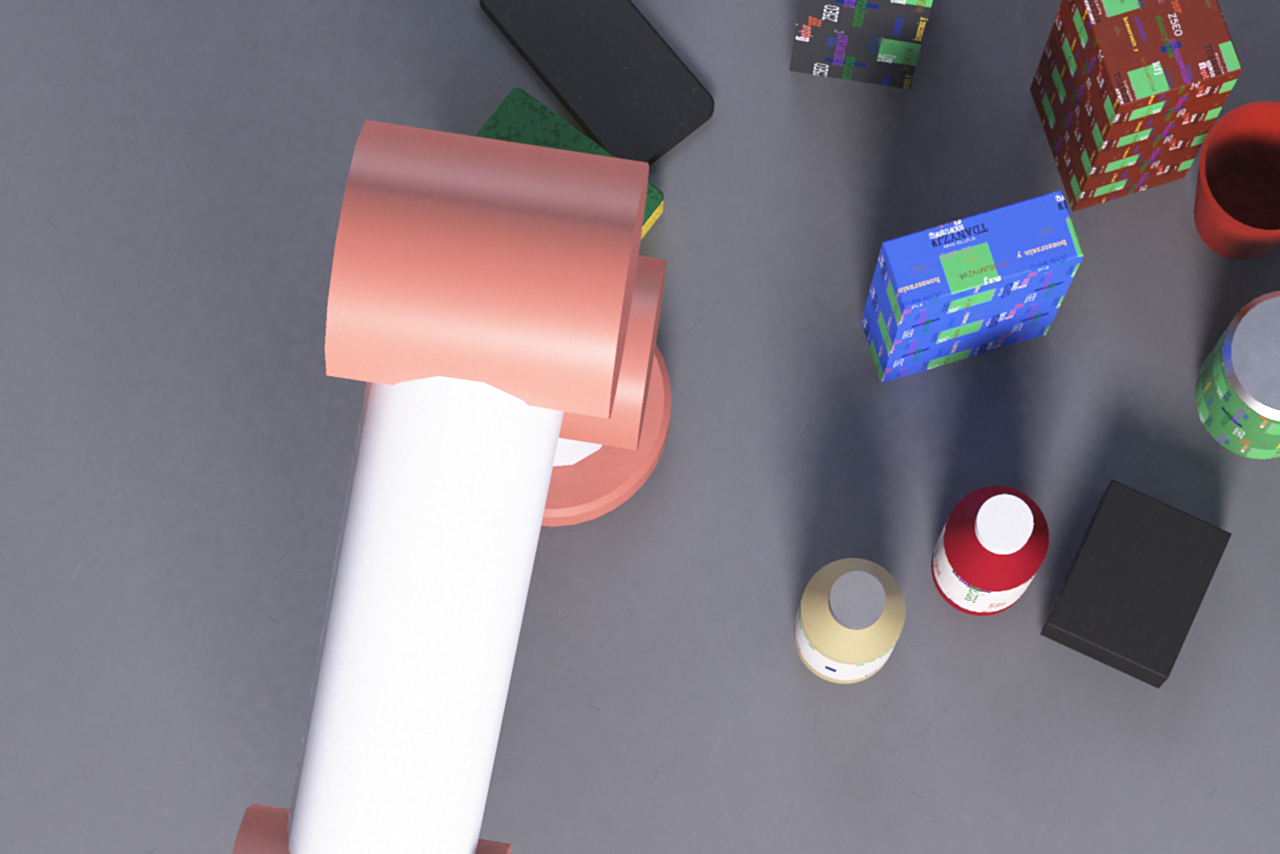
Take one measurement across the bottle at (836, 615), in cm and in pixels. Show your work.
Actual size ≈ 5.6 cm
Opposite edges: (801, 601), (896, 640)
Size in pixels = √((896 - 801)² + (640 - 601)²) = 103 px
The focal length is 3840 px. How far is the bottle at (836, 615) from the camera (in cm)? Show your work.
Distance = focal length × actual size / size in pixels = 3840 × 5.6 / 103 = 208.8 cm
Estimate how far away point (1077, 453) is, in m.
2.196
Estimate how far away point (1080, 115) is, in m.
2.123
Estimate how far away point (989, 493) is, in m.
2.082
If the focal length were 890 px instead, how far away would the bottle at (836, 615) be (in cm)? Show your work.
Distance = focal length × actual size / size in pixels = 890 × 5.6 / 103 = 48.4 cm
